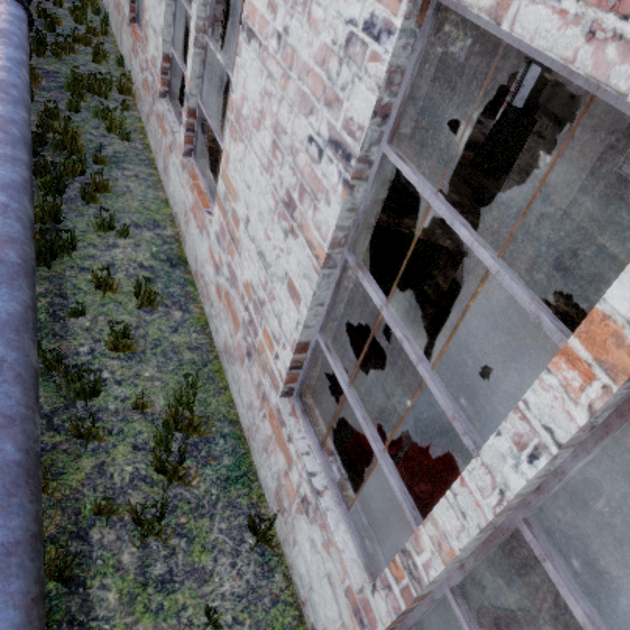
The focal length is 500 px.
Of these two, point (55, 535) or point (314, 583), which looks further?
point (55, 535)

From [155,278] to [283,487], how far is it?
143 inches

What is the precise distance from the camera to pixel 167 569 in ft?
13.7

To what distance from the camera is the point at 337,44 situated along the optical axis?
3107mm

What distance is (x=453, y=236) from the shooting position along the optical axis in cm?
992

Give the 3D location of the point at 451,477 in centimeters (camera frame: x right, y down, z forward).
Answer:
(118, 141, 416)

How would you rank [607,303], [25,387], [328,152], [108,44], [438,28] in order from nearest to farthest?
1. [607,303]
2. [438,28]
3. [328,152]
4. [25,387]
5. [108,44]

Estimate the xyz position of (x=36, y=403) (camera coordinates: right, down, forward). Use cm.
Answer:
(-200, 65, 385)

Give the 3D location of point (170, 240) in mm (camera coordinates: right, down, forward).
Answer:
(-2057, -1062, 7555)

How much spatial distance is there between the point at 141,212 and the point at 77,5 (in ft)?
29.6

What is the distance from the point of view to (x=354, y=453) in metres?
5.02

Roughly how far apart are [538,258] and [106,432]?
352 inches

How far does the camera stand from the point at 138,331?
608cm

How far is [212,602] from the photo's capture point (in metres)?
4.07

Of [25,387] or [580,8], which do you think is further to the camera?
[25,387]

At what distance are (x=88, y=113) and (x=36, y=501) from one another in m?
8.54

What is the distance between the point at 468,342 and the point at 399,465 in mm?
3184

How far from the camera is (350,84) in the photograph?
2997 millimetres

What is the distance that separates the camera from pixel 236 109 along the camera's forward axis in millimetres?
4959

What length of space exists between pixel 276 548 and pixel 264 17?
453cm

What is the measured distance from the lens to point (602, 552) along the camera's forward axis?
5133 mm

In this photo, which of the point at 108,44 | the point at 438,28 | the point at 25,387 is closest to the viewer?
the point at 438,28

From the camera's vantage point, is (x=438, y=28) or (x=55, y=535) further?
(x=55, y=535)
